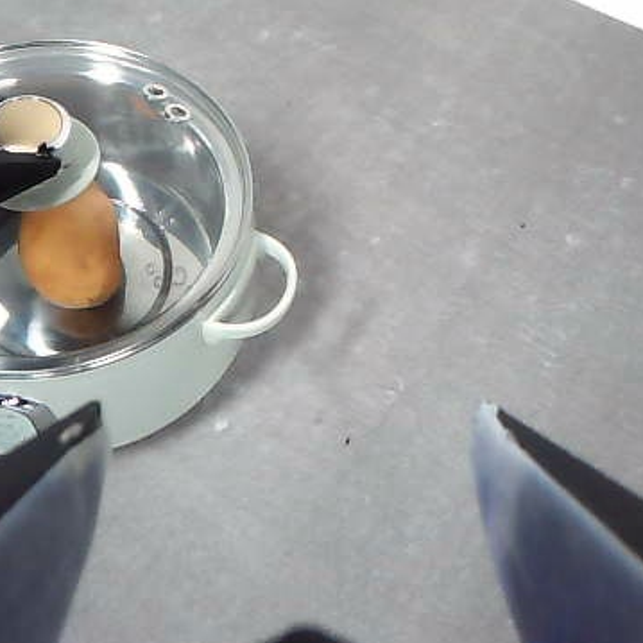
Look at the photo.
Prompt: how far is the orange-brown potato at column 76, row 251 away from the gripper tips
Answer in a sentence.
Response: Distance is 37.9 cm.

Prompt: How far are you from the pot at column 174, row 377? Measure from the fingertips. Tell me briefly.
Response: 34.2 cm from the fingertips.

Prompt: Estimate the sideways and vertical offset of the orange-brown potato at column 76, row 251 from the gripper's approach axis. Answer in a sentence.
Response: Move the gripper 13.0 cm left and 9.6 cm down.

